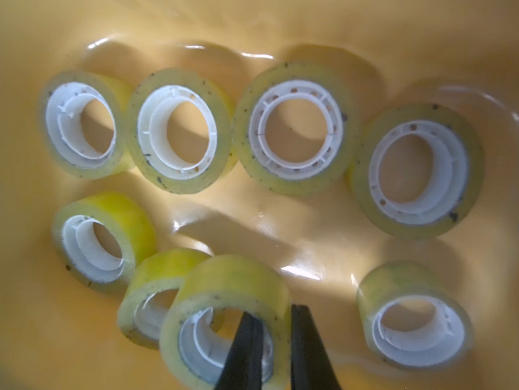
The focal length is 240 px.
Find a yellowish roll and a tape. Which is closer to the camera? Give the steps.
Yellowish roll: at (103, 271), depth ≈ 12.8 cm
Tape: at (170, 87), depth ≈ 9.4 cm
Comparison: 9.4 < 12.8
Closer to the camera: tape
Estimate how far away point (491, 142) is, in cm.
9.3
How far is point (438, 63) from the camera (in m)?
0.09
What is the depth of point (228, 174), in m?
0.12
